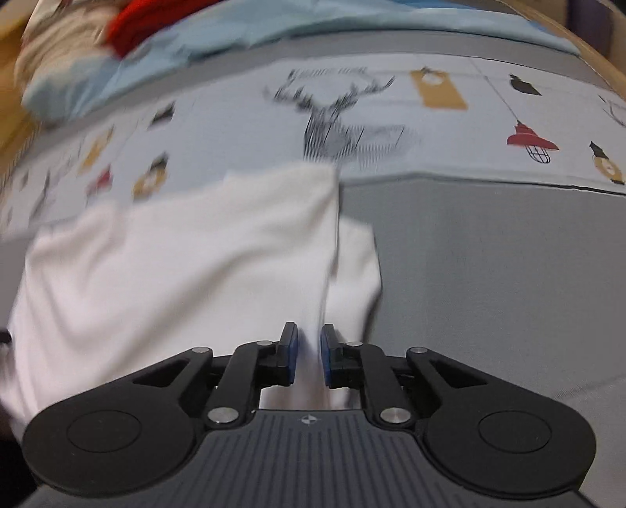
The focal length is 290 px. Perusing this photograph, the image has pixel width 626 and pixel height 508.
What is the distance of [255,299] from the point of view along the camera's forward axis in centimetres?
17.7

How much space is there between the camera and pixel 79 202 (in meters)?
0.360

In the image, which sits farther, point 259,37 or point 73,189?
point 259,37

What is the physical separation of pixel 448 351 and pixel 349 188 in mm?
159

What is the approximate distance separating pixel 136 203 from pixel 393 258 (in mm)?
303

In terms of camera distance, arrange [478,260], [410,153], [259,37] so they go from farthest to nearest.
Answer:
[259,37], [410,153], [478,260]

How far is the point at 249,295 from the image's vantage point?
17.8 centimetres

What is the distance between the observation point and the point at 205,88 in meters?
0.441

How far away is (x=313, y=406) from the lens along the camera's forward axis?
0.143m

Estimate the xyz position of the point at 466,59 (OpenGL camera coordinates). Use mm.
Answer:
(269, 352, -360)

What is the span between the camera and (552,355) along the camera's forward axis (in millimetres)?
151

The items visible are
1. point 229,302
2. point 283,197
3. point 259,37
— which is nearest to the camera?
point 229,302

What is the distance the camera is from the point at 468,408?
54 mm

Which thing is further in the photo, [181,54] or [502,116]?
[181,54]

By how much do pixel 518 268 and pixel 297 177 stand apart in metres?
0.199

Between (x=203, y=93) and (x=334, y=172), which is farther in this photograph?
(x=203, y=93)

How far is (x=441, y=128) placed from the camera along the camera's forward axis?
0.276 m

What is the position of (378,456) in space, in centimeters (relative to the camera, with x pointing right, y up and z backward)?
(1.3, -3.6, -4.5)

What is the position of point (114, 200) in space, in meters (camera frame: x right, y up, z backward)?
(-0.269, 0.085, -0.329)

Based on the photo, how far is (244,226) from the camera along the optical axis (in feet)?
0.695

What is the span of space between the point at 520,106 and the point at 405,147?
8.52 inches

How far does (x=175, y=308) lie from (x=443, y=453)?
179 mm

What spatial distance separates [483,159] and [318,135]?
17.9 centimetres
